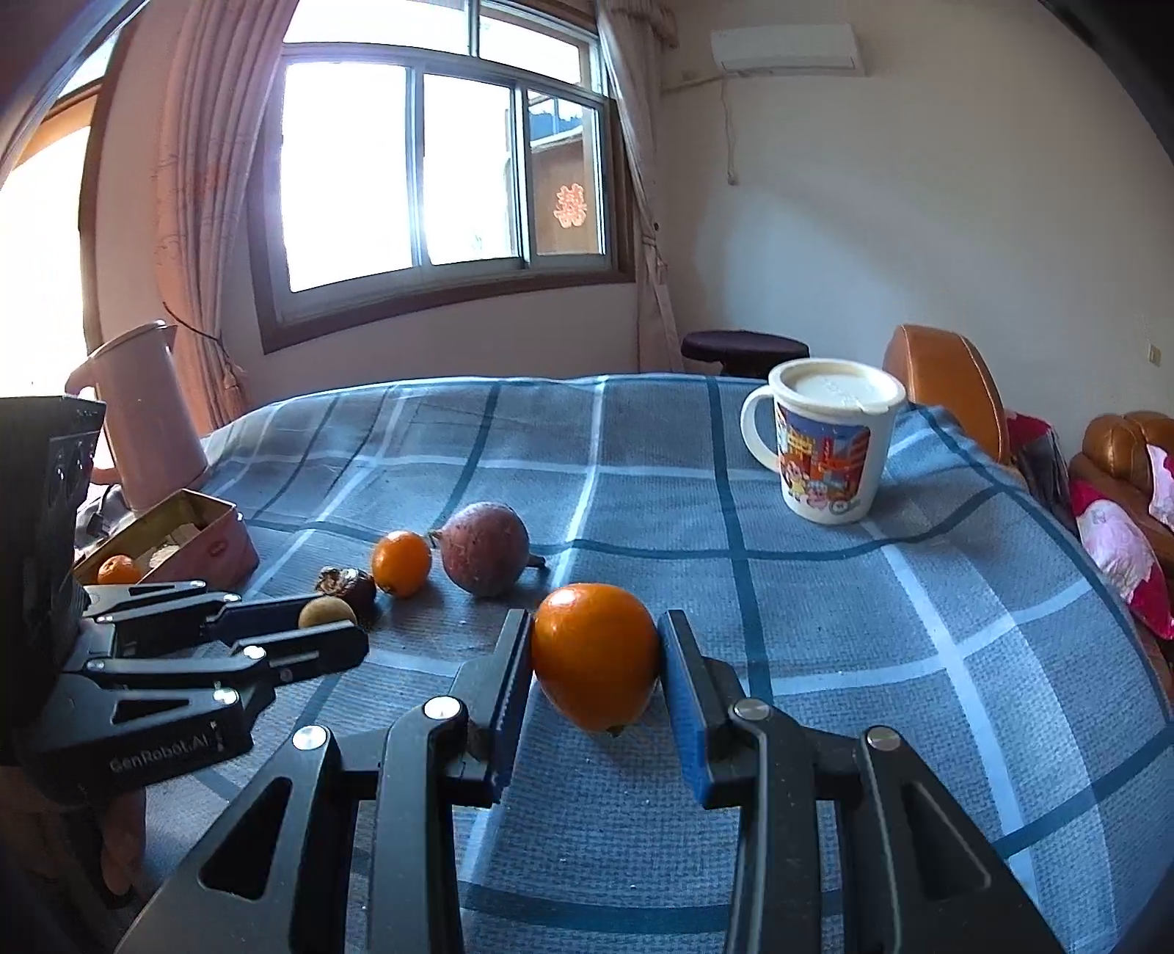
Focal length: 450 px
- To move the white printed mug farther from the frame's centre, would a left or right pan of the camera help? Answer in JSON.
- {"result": "left"}
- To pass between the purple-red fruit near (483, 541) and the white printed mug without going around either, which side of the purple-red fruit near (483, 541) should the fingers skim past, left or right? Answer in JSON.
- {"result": "right"}
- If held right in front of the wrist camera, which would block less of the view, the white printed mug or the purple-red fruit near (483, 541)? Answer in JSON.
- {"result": "the purple-red fruit"}
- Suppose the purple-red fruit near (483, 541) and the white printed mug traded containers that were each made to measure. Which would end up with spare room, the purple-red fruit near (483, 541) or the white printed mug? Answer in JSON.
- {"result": "the purple-red fruit"}
